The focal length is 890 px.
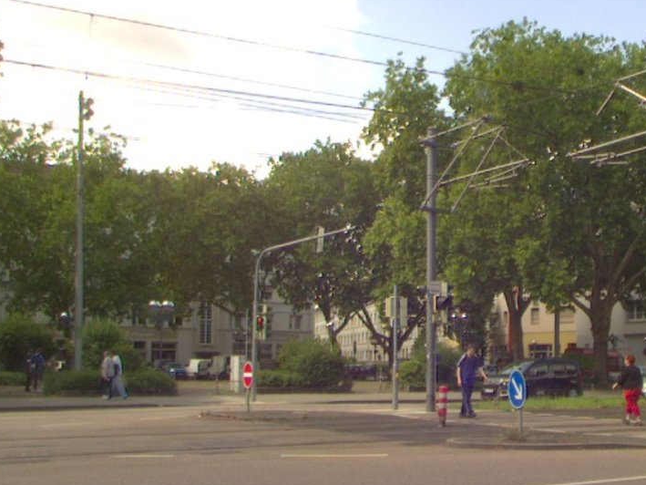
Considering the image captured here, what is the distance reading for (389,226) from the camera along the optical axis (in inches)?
2331

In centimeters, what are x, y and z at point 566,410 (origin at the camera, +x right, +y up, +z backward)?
(691, -457, -2461)

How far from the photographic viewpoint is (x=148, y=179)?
222 feet

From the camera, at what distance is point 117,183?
63144mm

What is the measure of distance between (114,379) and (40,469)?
75.2 feet

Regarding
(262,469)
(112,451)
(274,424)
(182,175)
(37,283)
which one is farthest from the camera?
(182,175)

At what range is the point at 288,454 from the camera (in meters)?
12.8

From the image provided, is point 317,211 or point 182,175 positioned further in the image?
point 182,175

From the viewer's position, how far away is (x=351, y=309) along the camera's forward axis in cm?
6706

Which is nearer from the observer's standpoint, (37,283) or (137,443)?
(137,443)

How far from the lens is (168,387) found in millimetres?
36734

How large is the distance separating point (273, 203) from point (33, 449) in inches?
2254

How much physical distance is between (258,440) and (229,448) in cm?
147

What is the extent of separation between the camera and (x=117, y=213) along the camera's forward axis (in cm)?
6569

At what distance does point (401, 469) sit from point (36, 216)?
184ft

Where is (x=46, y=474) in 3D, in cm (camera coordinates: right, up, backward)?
(-328, -266, -1078)

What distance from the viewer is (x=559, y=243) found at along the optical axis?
4701 cm

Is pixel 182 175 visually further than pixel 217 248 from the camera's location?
Yes

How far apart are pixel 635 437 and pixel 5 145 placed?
6374 centimetres

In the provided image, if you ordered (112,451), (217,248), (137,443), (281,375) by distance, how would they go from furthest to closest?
(217,248) → (281,375) → (137,443) → (112,451)

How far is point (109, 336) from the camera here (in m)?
42.7

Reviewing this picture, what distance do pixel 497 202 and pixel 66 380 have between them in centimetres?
2472

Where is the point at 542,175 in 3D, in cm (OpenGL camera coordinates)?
(1127, 330, -4544)
